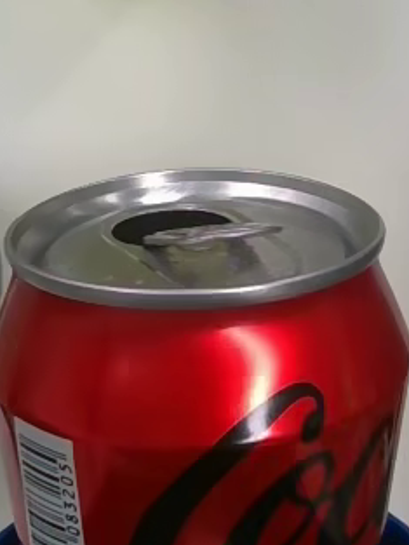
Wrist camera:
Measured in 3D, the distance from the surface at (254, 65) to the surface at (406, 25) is 11 cm.
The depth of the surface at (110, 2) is 46 cm.
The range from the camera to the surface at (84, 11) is 46 cm.
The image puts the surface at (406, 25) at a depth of 48 cm.
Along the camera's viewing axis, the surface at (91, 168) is 43 cm out.
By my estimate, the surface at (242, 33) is 47 cm from the camera.
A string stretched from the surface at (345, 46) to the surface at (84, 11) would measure 18 cm.
